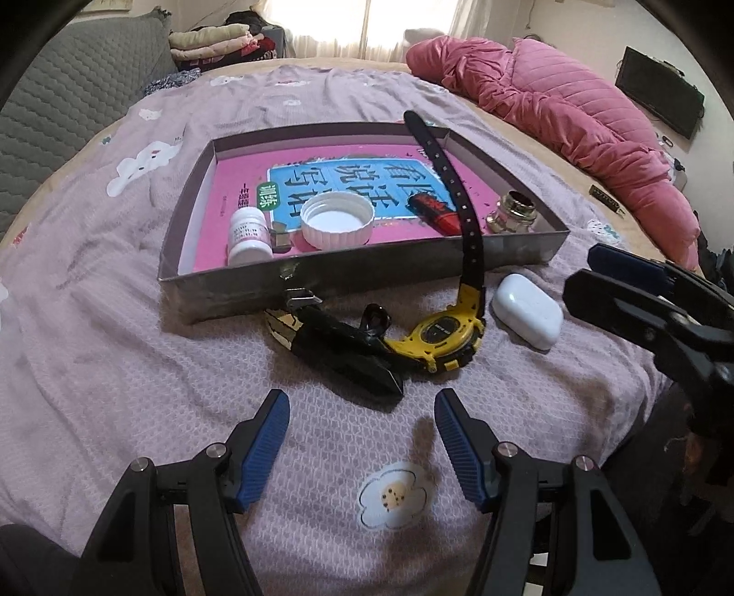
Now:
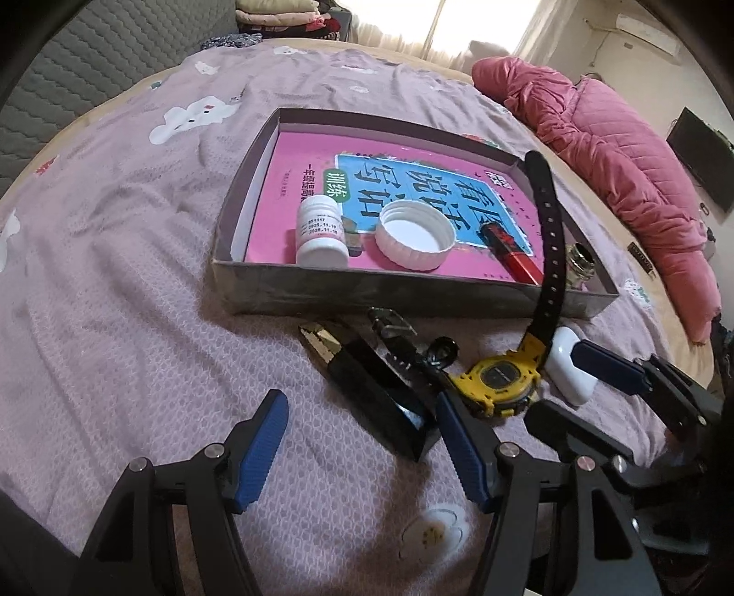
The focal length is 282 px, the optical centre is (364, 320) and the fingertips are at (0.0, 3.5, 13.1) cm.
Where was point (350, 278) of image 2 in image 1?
[272, 269]
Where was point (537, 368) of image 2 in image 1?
[477, 315]
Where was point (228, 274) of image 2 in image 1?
[173, 288]
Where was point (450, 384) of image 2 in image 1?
[384, 347]
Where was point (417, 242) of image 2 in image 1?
[337, 227]
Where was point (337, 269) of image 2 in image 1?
[256, 262]
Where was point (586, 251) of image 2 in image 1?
[523, 197]
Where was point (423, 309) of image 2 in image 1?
[357, 285]
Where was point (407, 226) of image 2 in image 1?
[331, 215]
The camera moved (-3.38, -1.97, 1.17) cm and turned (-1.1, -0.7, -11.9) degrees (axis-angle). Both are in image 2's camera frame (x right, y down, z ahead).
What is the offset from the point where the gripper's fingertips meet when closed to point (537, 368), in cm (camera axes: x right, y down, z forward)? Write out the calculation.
In image 1: (477, 315)
Lens distortion: too large to triangulate
Depth by eye ≈ 13.7 cm
Right of the camera ≈ 9.8 cm
Down from the camera ≈ 2.7 cm
From the fingertips = (right, down, depth) - fingertips = (9.8, 2.7, 13.7) - (0.0, 3.5, 13.1) = (9.8, -0.8, 0.6) cm
Would the fingertips close on that exact spot? no
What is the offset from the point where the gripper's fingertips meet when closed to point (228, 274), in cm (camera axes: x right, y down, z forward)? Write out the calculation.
In image 1: (173, 288)
Lens distortion: too large to triangulate
Depth by eye ≈ 11.2 cm
Right of the camera ≈ -5.9 cm
Down from the camera ≈ -2.0 cm
From the fingertips = (right, down, depth) - fingertips = (-5.9, -2.0, 11.2) - (0.0, 3.5, 13.1) = (-5.9, -5.5, -1.9) cm
Would the fingertips close on that exact spot? no
